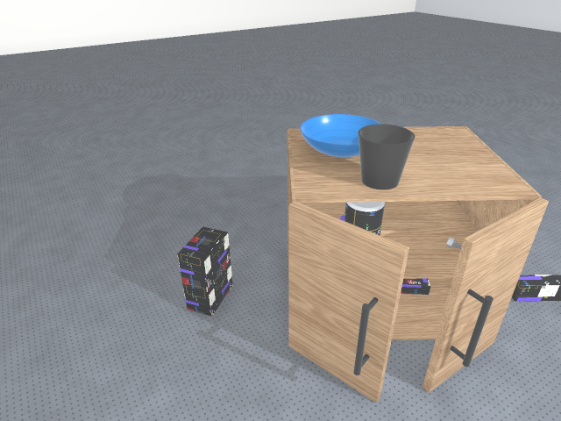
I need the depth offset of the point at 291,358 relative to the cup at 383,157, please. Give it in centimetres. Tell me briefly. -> Just about 15.7 cm.
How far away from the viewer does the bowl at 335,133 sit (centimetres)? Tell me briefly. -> Its depth is about 84.9 cm.
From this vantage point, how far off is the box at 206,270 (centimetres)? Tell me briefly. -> Around 81.6 cm.
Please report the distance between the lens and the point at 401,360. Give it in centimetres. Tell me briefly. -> 78.4 cm from the camera.
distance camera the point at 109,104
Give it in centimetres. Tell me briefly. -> Depth: 209.1 cm.
